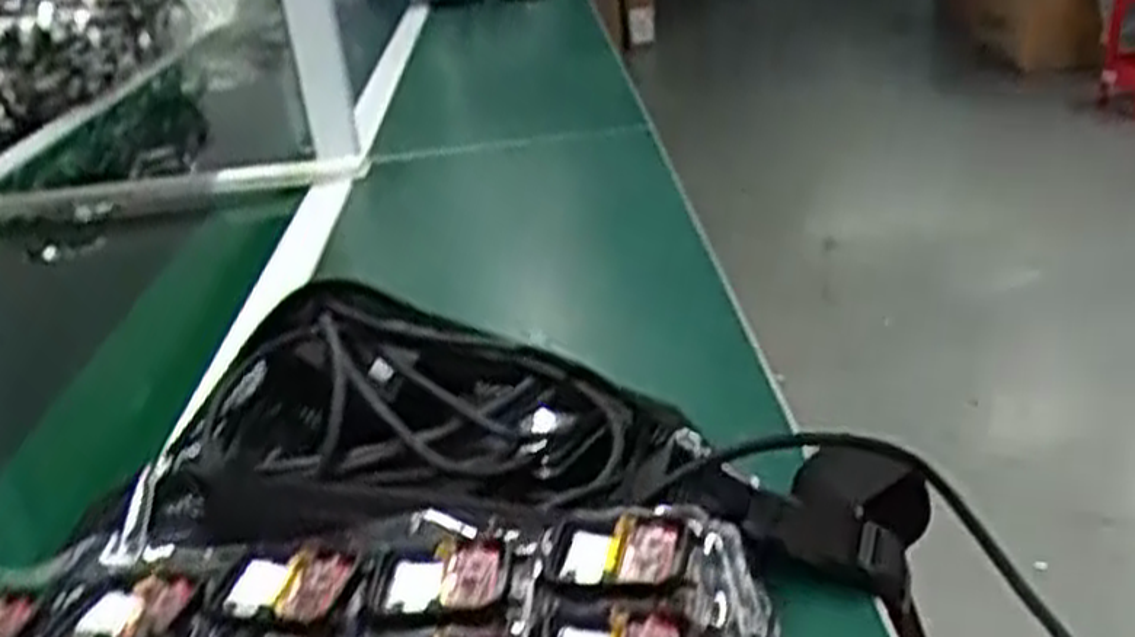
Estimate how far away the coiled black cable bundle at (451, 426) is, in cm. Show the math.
Endpoints: (170, 465), (684, 416)
Real size ≈ 20.9 cm
Size in pixels = √((684 − 170)² + (465 − 416)²) = 516 px
Focal length ≈ 1170 px
Depth = focal length × real size / size in pixels = 1170 × 20.9 / 516 = 47.4 cm
